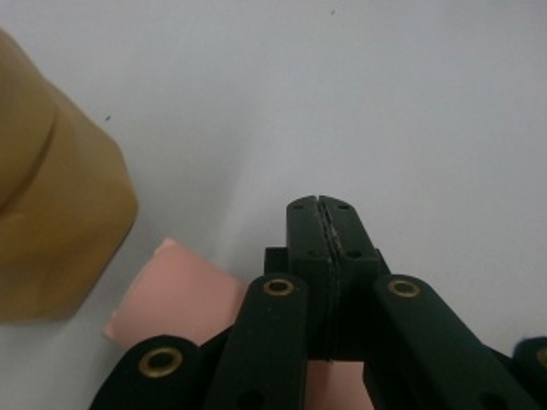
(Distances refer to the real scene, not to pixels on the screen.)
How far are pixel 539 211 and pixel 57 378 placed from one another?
178 millimetres

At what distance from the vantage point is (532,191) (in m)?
0.139

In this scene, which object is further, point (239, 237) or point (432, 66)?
point (432, 66)

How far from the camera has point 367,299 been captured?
73 mm

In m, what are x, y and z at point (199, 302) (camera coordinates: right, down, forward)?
(-0.018, 0.025, 0.094)

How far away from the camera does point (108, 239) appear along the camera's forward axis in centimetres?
12.0

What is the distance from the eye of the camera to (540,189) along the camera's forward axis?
0.139m

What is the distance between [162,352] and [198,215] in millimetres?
85

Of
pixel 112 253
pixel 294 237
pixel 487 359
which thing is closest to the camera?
pixel 487 359

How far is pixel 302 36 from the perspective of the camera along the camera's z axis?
172 mm

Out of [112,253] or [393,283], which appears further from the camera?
[112,253]

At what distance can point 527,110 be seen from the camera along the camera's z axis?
0.152 metres

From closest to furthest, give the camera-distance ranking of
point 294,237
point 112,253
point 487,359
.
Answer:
point 487,359, point 294,237, point 112,253

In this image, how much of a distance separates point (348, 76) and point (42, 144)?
124mm

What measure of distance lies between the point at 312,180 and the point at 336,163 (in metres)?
0.012

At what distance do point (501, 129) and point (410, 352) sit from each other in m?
0.131

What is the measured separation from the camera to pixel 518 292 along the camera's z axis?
0.125 metres

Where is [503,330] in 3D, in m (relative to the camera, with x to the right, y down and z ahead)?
(0.077, 0.042, 0.121)

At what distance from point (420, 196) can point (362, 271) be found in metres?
0.077

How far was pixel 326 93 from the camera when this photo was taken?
15.9cm

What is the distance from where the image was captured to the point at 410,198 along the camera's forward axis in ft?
0.458

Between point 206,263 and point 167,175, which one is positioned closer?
point 206,263

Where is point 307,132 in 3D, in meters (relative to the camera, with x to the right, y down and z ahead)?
(0.014, -0.029, 0.152)
